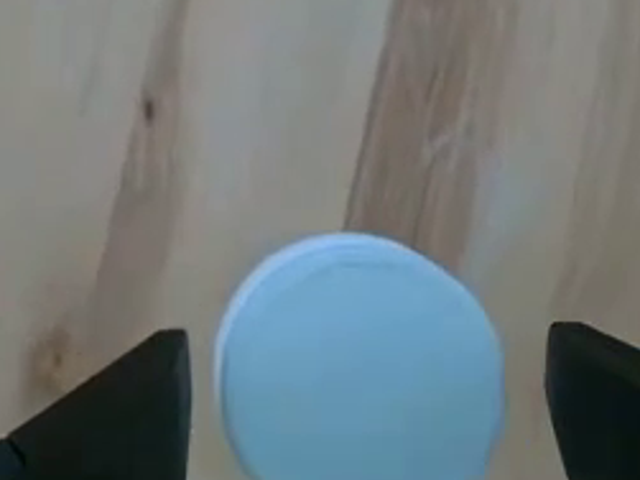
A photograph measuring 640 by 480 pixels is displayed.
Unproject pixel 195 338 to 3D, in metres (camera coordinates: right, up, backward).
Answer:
(-0.026, -0.020, -0.173)

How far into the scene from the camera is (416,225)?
176 mm

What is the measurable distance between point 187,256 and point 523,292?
7.2 centimetres

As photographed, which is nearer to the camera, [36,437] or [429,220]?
[36,437]

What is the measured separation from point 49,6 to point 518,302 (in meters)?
0.118

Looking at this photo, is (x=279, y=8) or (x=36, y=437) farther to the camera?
(x=279, y=8)

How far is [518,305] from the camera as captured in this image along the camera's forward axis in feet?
0.584

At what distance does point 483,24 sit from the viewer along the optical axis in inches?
7.01

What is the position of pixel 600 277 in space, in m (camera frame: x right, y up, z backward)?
(0.060, -0.008, -0.179)

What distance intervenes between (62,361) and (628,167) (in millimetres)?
127

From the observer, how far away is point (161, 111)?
0.567 feet

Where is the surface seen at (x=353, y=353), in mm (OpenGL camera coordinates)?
(4, -15, -107)

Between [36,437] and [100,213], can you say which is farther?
[100,213]

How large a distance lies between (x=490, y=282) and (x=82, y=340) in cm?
8.7

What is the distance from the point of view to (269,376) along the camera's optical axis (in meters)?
0.106

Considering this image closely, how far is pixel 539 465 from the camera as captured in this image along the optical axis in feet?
0.583

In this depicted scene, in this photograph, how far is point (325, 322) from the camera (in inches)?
4.21

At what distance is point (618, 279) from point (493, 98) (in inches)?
1.85

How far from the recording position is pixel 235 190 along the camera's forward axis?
0.570ft

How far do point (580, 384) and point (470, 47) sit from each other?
0.327 feet

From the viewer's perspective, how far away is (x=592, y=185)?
17.9cm
